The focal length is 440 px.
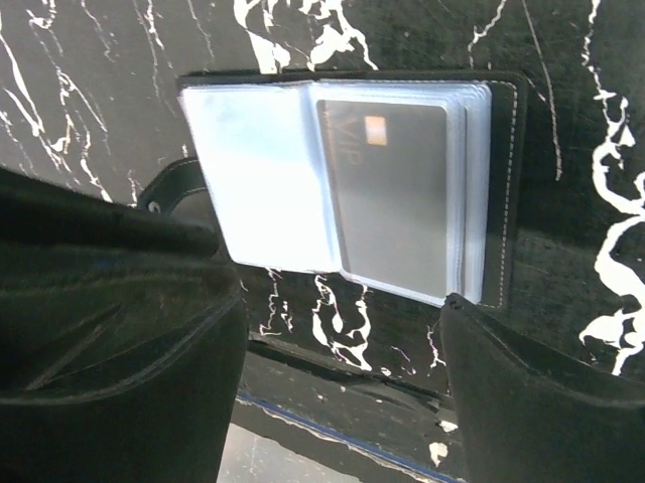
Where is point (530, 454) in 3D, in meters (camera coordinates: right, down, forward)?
(0.036, 0.037, 0.072)

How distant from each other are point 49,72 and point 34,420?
27.7 cm

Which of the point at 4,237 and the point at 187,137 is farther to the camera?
the point at 187,137

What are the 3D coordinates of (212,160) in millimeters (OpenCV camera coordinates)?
(-53, -39, 216)

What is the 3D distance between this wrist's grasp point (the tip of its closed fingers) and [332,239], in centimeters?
6.3

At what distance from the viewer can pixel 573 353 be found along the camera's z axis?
189mm

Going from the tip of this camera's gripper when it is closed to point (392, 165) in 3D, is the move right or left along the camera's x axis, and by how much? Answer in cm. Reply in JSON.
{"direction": "right", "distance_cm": 2.0}

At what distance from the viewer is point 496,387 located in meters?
0.09

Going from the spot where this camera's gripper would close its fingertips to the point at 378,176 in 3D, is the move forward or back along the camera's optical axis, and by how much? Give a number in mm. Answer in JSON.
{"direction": "forward", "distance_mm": 25}

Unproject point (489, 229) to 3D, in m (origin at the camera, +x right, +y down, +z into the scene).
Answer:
(0.068, -0.005, 0.175)

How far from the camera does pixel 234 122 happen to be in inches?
7.79

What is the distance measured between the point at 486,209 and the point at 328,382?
0.633 ft

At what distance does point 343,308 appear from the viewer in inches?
9.89

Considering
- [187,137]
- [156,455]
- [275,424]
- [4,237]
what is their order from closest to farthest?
1. [156,455]
2. [4,237]
3. [187,137]
4. [275,424]

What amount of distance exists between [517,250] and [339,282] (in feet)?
0.32

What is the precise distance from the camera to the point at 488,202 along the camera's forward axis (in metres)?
0.17

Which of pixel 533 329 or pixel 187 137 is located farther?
pixel 187 137

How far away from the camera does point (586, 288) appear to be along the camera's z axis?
0.17m

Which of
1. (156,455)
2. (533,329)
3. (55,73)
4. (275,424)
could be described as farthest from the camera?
(275,424)

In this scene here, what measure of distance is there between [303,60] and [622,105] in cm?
11.6

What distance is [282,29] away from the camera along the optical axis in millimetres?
175

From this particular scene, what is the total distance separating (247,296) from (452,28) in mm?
206

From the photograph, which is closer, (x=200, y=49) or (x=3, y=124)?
(x=200, y=49)

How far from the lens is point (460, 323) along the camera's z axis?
119 millimetres

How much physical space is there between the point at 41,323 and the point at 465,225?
141 millimetres

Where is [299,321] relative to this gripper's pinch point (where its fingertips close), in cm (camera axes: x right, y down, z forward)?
(-2.1, 3.0, 13.0)

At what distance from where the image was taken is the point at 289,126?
18.6 centimetres
